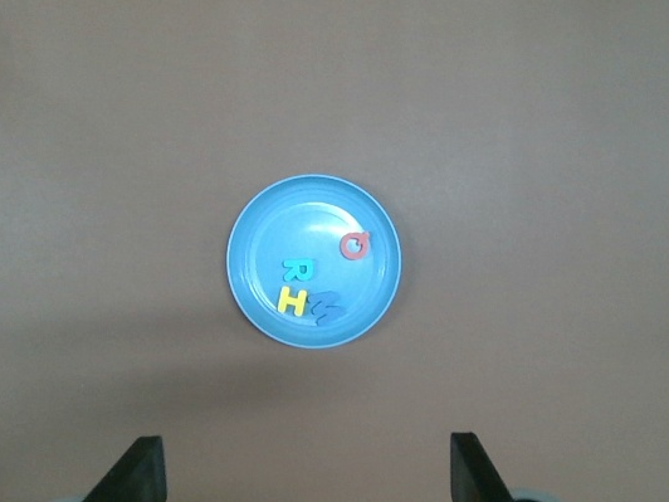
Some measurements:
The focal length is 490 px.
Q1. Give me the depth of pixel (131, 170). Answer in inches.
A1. 22.5 inches.

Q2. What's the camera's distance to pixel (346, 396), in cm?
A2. 57.9 centimeters.

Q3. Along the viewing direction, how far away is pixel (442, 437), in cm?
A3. 58.2 centimeters.

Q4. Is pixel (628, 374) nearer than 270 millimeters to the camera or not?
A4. No.

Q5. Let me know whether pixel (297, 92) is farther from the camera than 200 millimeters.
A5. Yes.

